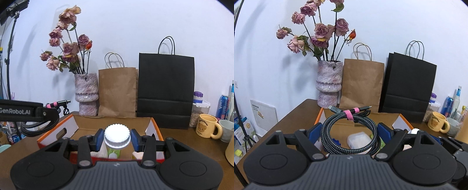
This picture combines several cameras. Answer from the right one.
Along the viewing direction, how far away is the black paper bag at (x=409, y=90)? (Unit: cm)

48.1 cm

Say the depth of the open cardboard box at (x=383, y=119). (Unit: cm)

45.1 cm

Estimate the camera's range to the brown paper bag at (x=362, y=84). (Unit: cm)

54.9 cm

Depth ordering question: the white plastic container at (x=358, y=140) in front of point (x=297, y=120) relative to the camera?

Yep

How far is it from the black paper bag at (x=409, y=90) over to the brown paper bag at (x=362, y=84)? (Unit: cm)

24.2 cm

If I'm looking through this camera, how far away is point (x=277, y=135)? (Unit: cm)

7.6 cm

